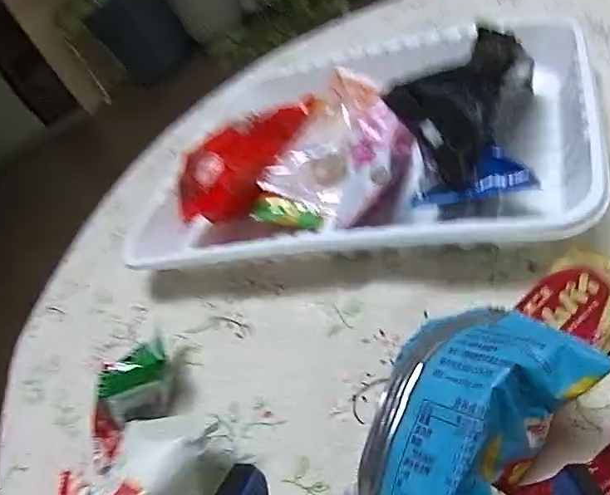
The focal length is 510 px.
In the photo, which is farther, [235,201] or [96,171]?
[96,171]

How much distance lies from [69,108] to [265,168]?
3150 millimetres

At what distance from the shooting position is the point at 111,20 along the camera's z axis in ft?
7.058

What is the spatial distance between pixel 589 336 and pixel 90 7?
111.48 inches

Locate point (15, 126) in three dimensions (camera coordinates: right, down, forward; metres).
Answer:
(-2.083, -0.933, 3.144)

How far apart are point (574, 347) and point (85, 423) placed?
267 mm

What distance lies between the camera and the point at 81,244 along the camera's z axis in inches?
16.95

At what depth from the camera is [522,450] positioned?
132 mm

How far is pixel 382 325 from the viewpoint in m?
0.216

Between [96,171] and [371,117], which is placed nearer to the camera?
[371,117]

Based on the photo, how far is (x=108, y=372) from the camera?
0.788ft

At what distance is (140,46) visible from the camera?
2.254 m

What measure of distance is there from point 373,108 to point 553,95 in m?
0.106

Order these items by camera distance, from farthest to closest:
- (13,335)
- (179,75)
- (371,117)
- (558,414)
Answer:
1. (179,75)
2. (13,335)
3. (371,117)
4. (558,414)

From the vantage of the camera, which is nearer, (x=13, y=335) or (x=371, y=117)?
(x=371, y=117)

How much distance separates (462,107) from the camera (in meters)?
0.204

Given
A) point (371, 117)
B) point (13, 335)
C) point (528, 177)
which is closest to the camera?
point (528, 177)

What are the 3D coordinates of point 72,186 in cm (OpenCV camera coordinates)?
(-106.2, -31.1, 214.3)

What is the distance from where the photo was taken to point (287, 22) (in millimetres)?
2056

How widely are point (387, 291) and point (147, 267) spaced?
144mm

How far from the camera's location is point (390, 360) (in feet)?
0.665

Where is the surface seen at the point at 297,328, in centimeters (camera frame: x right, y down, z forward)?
(-0.4, 3.8, 23.9)

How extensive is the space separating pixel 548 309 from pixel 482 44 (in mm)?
147
